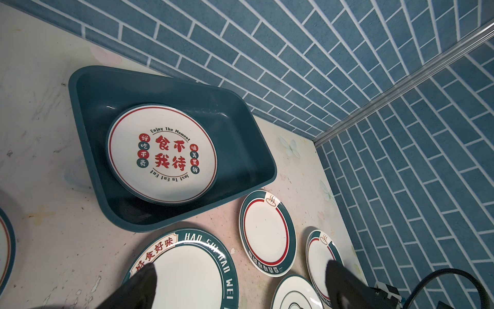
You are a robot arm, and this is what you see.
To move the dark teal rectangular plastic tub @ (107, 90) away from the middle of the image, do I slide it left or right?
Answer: Left.
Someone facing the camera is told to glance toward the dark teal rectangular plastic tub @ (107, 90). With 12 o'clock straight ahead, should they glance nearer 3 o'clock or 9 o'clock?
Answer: 3 o'clock.
